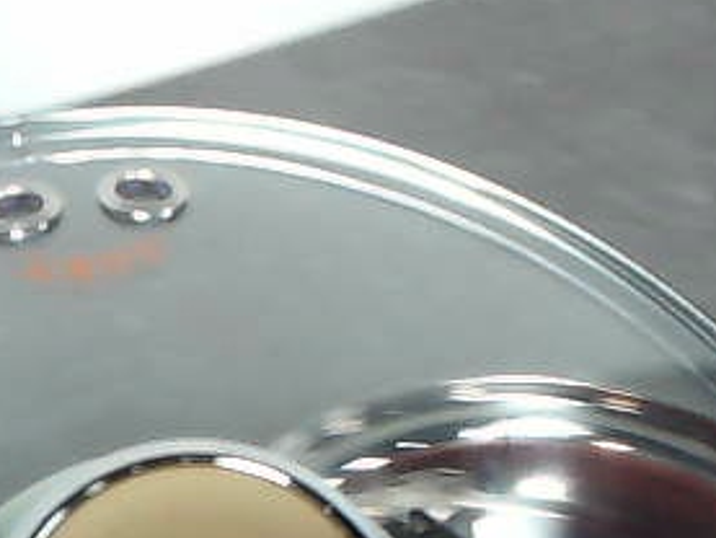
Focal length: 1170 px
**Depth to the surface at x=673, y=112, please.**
It's about 80.0cm away.

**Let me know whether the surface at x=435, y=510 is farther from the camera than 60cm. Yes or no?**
No.

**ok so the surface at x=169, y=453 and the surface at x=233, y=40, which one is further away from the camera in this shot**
It would be the surface at x=233, y=40.

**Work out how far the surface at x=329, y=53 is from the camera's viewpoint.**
That's 88.5cm.

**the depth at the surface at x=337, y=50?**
88.7cm or so.

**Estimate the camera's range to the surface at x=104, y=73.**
Somewhere near 84.1cm.

